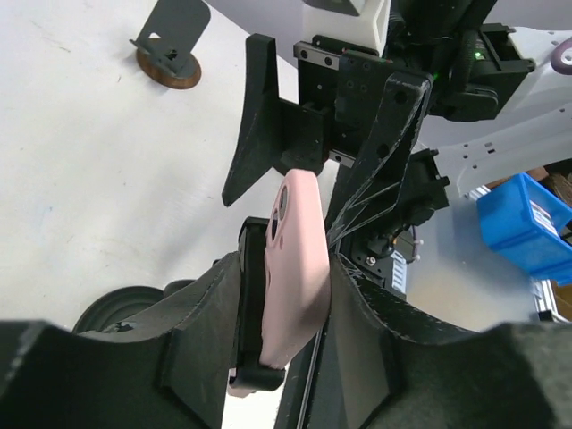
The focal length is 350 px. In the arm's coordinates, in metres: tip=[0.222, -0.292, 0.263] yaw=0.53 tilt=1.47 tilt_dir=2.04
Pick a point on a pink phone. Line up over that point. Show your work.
Pink phone: pixel (297, 261)
Where the gripper would land: (284, 260)
Gap right in the image ≈ 0.001 m
Gap up in the image ≈ -0.005 m
Image right, in the arm's axes = (cos(yaw), sin(yaw)) = (cos(0.53), sin(0.53)) = (0.863, 0.506)
Image up, in the arm's axes = (-sin(yaw), cos(yaw)) = (-0.506, 0.863)
Move = gap right × image right + gap up × image up = 0.001 × (0.863, 0.506) + (-0.005) × (-0.506, 0.863) = (0.003, -0.004) m
Target = tip + move = (0.222, -0.292) + (0.003, -0.004) = (0.225, -0.296) m
Distance to move = √(0.003² + (-0.004)²) = 0.005 m
Lined up before the move (within 0.02 m)? 0.005 < 0.02, so yes
